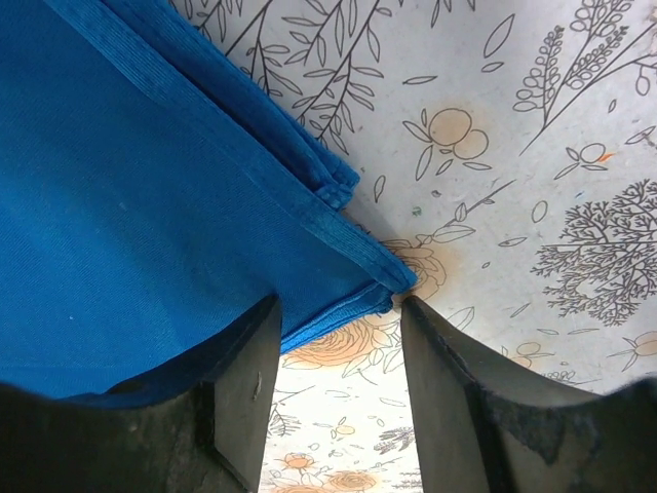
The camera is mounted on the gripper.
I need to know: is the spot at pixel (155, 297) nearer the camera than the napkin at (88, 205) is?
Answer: no
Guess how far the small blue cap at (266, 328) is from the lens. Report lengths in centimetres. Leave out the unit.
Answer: not in the image
